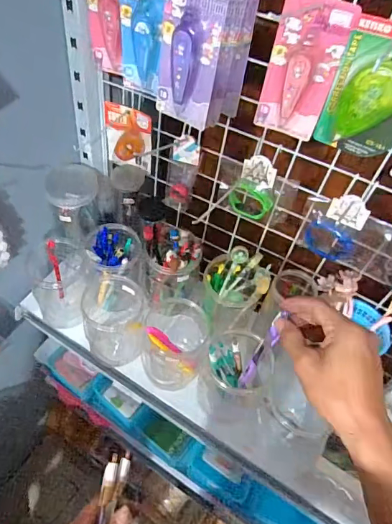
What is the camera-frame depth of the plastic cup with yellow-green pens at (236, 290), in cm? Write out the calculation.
Edge pixels: (236, 246), (236, 327)
Actual size parallel to the image plane ≈ 13.6 cm
Size in the image = 327 − 246 = 81 px
Focal length ≈ 420 px
Depth = focal length × actual size ÷ size in the image = 420 × 13.6 ÷ 81 = 70.5 cm
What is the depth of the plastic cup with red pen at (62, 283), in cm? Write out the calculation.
Edge pixels: (62, 238), (52, 327)
Actual size parallel to the image plane ≈ 15.7 cm
Size in the image = √((62 − 52)² + (327 − 238)²) = 90 px
Depth = focal length × actual size ÷ size in the image = 420 × 15.7 ÷ 90 = 73.3 cm
